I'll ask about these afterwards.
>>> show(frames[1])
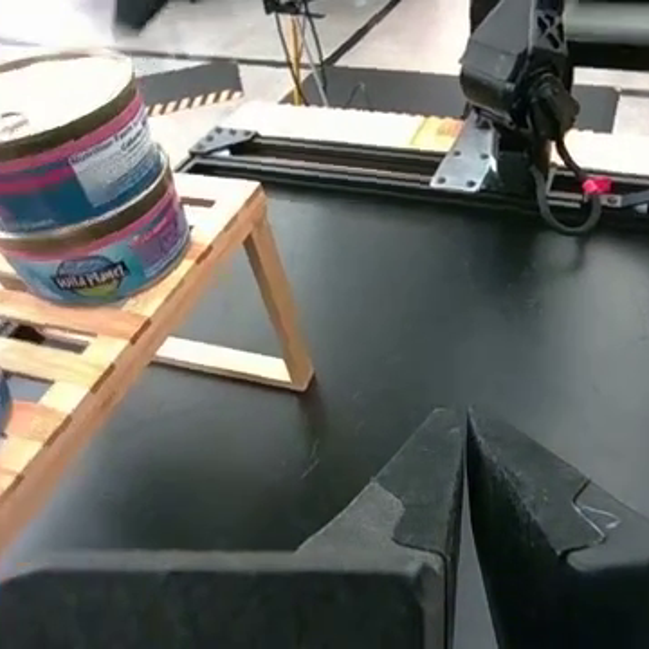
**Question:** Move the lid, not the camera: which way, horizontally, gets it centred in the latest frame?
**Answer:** right

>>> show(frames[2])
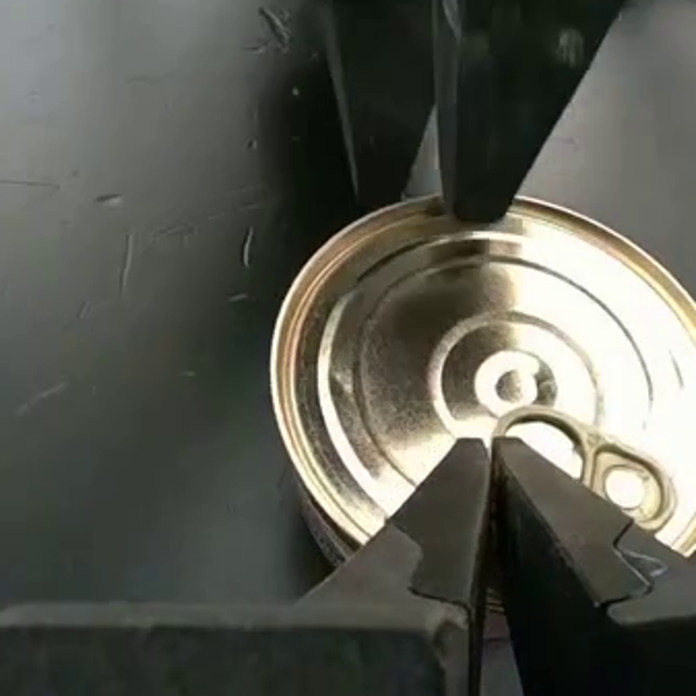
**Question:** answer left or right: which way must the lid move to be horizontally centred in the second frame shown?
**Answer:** left

